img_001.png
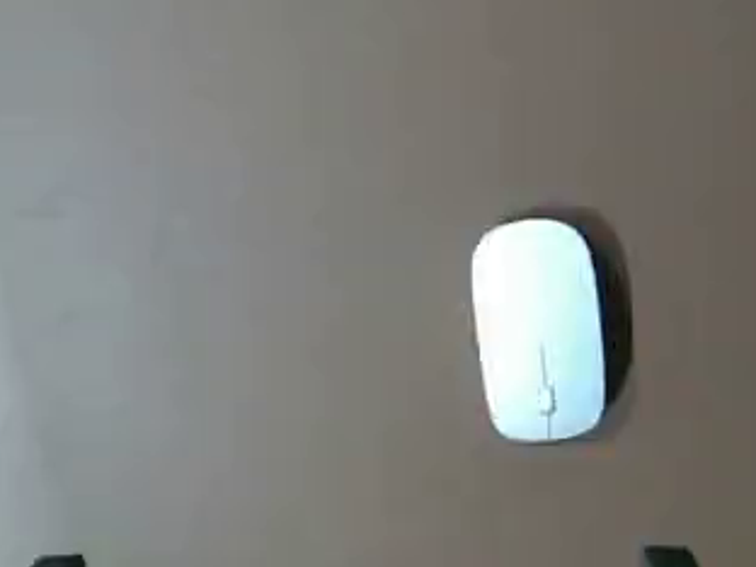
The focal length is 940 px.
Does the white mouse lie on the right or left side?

right

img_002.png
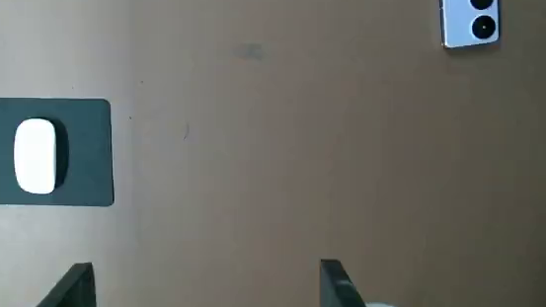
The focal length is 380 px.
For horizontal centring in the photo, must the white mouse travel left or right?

right

